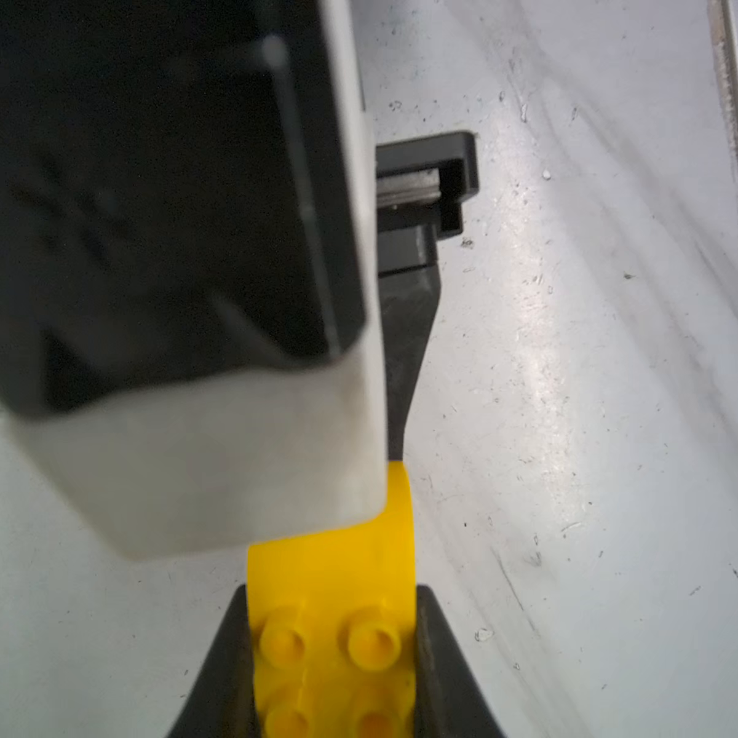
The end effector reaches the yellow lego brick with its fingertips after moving 3 millimetres left, 22 millimetres up and 12 millimetres back.
